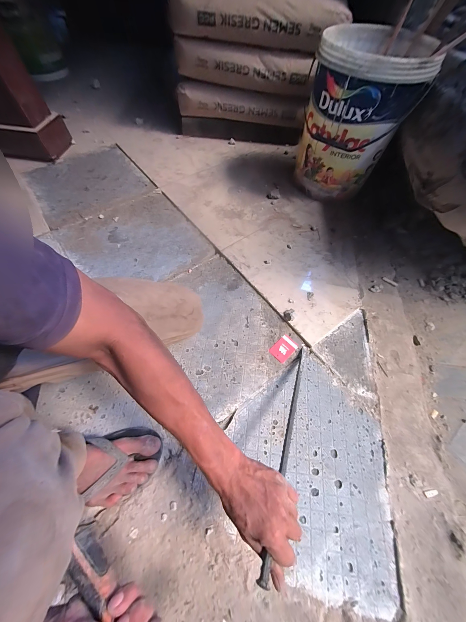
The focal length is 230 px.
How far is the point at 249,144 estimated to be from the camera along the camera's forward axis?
1011mm

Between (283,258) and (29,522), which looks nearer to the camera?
(29,522)

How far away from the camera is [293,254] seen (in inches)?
27.94

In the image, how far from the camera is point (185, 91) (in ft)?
2.95

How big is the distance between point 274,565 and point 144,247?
75.6 centimetres

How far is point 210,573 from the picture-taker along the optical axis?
377 millimetres

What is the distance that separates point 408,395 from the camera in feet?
1.75

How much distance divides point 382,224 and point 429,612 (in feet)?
3.06

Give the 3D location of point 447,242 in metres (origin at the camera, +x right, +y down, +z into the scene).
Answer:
(0.739, -0.238, 0.785)

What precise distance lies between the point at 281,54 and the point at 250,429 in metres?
1.18

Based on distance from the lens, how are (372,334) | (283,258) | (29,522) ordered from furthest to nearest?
1. (283,258)
2. (372,334)
3. (29,522)

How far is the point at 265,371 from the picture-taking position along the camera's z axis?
0.55 m

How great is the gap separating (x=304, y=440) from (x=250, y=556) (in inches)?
8.26

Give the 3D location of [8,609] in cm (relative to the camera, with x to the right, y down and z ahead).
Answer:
(-9.6, 12.8, 9.7)

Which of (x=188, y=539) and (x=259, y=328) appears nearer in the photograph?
(x=188, y=539)

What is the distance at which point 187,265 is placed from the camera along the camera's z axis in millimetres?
691

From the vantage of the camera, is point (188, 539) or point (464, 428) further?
point (464, 428)

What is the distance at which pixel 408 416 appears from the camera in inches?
20.13

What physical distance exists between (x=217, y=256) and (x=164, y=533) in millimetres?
649

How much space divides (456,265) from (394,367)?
18.11 inches

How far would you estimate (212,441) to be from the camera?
30.5cm

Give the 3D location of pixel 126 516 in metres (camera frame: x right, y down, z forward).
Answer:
(-0.191, 0.370, 0.409)

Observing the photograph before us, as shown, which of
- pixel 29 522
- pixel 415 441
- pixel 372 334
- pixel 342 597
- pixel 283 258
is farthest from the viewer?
pixel 283 258
